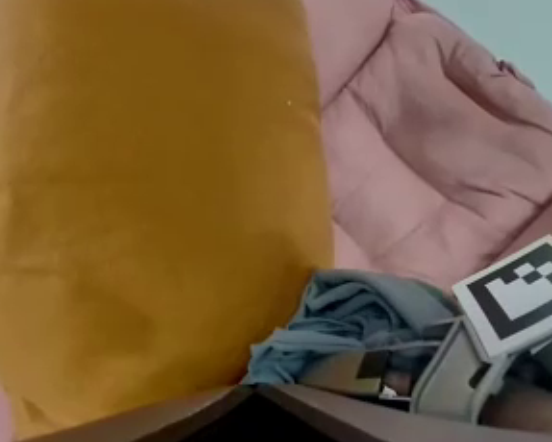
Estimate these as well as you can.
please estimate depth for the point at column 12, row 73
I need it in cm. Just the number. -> 10.6
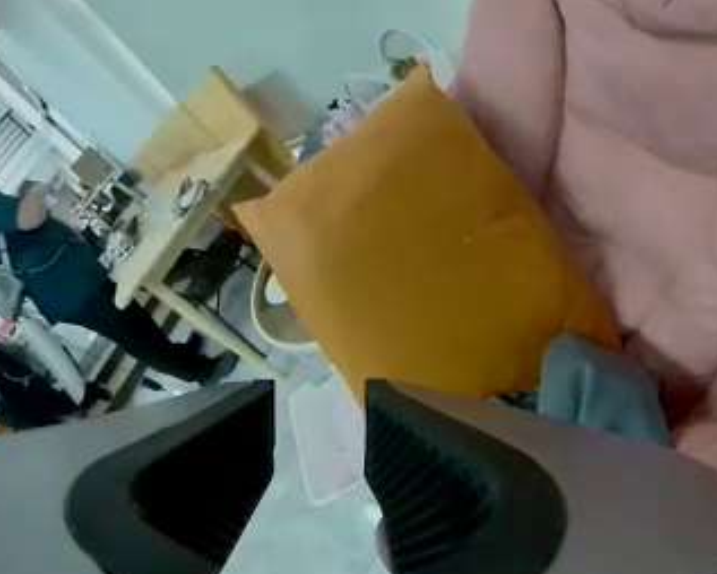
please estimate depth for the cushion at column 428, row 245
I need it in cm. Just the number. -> 41.0
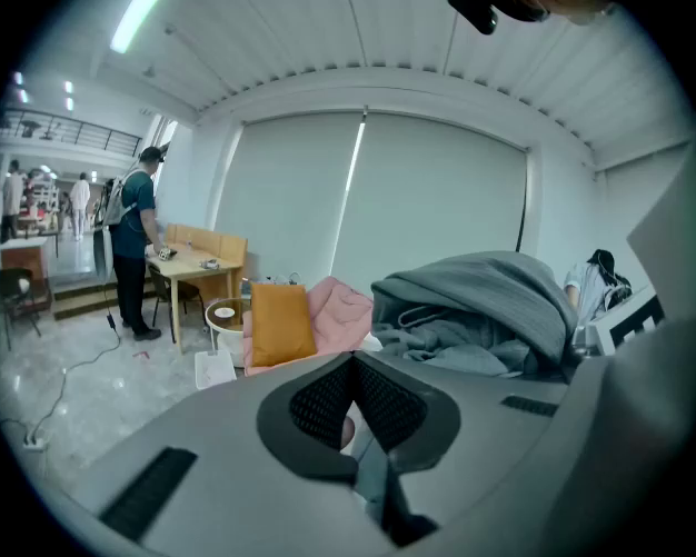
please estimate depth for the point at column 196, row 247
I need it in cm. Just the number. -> 169.2
